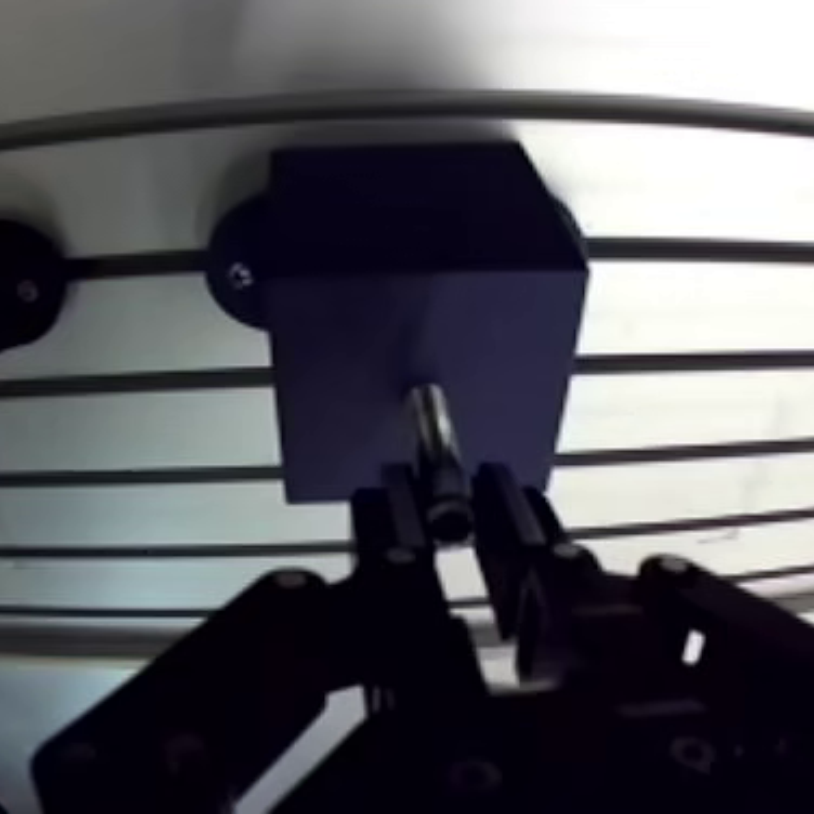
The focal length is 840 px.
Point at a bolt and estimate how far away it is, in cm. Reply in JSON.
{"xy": [436, 440], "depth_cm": 18.3}
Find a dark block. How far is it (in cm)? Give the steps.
Pixel: (414, 293)
Edges: (265, 327), (582, 309)
Span in the image = √((582 - 265)² + (327 - 309)²) = 318 px
Actual span ≈ 7.5 cm
Depth = focal length · actual span / span in the image = 840 · 7.5 / 318 = 19.8 cm
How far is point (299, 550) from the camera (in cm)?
36.4
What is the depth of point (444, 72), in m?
0.214
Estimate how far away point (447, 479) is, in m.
0.171
